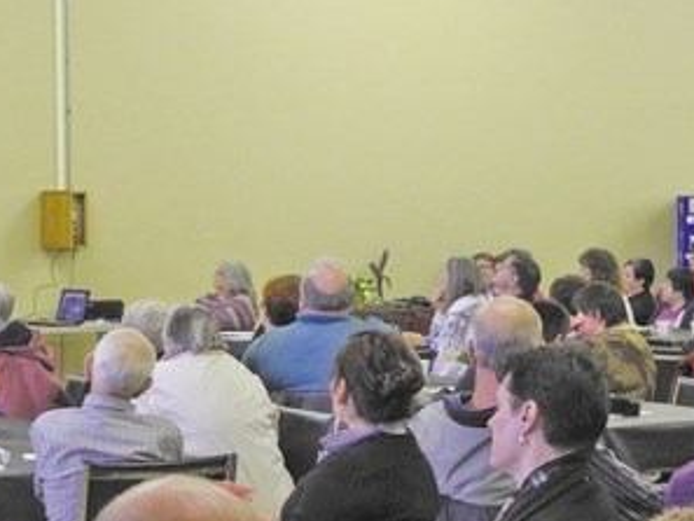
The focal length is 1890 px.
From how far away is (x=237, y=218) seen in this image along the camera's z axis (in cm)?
1366

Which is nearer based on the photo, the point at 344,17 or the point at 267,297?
the point at 267,297

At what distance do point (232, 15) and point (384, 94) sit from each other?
134 centimetres

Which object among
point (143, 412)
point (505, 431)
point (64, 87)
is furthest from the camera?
point (64, 87)

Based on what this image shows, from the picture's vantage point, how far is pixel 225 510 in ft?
5.50

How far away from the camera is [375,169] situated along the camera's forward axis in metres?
14.2

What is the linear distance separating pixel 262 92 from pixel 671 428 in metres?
7.32

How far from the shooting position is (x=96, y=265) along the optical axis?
13152 mm

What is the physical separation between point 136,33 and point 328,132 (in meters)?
1.64

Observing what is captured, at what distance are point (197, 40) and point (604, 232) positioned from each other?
3.79 m

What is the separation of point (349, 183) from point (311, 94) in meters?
0.72

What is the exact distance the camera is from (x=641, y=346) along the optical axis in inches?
253

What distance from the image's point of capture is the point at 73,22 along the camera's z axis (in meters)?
13.1

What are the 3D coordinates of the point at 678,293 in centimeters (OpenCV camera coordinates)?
(217, 21, 1235)

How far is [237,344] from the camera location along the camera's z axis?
10420 mm

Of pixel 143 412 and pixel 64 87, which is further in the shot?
pixel 64 87

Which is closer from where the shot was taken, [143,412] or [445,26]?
[143,412]

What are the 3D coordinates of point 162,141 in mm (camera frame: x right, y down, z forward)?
(-1303, -838, 13407)

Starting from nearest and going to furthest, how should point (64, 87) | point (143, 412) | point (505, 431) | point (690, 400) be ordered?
point (505, 431) → point (143, 412) → point (690, 400) → point (64, 87)

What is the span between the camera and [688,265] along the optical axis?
14814mm

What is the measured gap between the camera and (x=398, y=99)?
46.8ft

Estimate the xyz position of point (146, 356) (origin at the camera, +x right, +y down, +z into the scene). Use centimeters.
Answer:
(-58, 28, 542)

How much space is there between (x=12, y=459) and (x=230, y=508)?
453 cm
